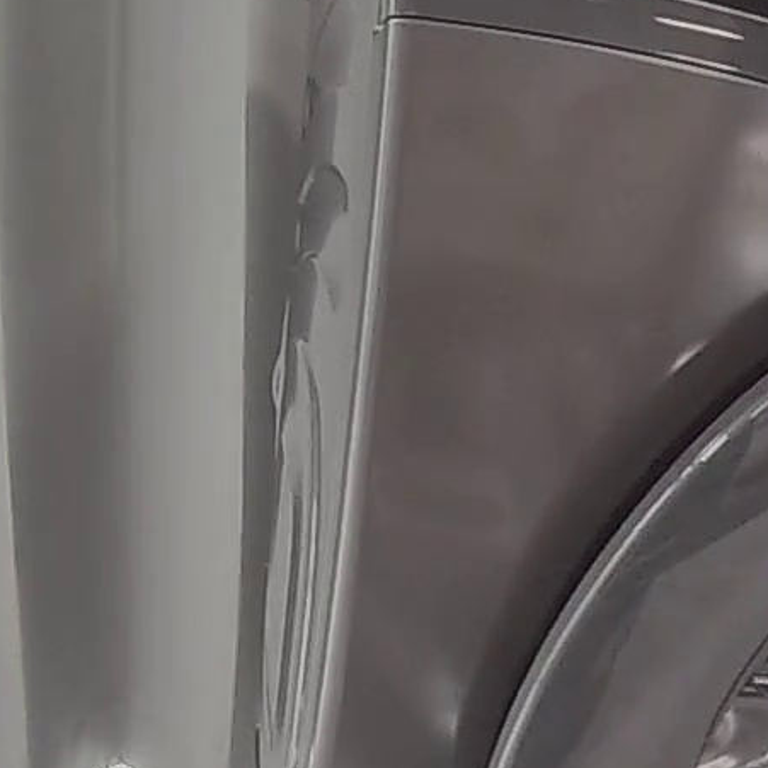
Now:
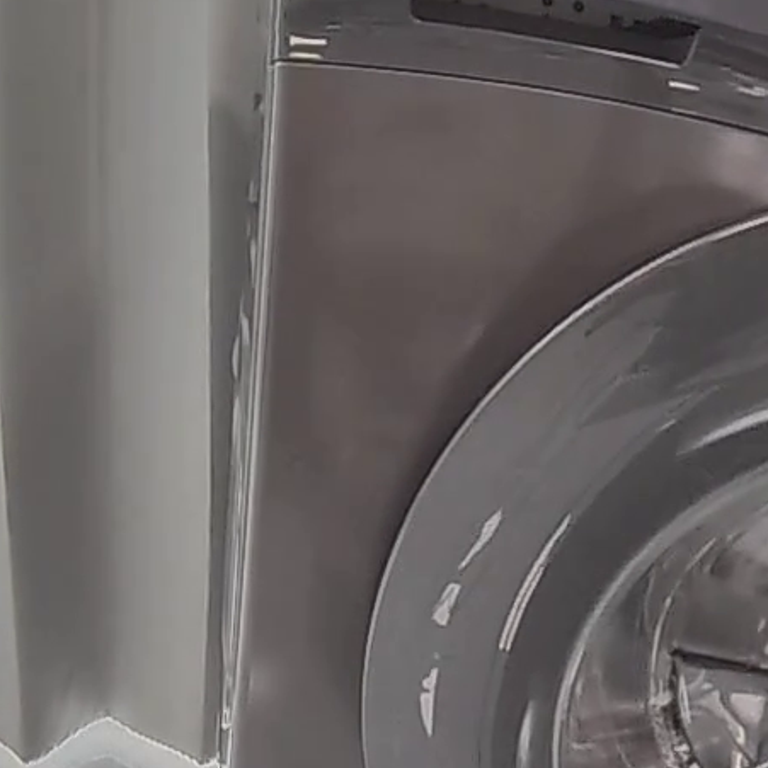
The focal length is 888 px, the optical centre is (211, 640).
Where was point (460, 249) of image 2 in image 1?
[622, 279]
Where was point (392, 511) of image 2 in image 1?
[514, 612]
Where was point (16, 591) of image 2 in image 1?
[24, 635]
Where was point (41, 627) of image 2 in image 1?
[51, 667]
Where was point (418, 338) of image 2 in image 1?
[561, 393]
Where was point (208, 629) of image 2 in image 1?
[236, 678]
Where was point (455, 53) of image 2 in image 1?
[626, 19]
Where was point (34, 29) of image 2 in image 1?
[48, 8]
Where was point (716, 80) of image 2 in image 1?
out of view
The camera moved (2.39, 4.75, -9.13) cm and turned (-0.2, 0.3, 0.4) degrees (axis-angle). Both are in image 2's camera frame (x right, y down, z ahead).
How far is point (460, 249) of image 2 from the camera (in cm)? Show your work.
In image 1: (622, 279)
Lens distortion: too large to triangulate
Depth ≈ 34.5 cm
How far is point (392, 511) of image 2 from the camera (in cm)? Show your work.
In image 1: (514, 612)
Lens distortion: too large to triangulate
Depth ≈ 40.1 cm
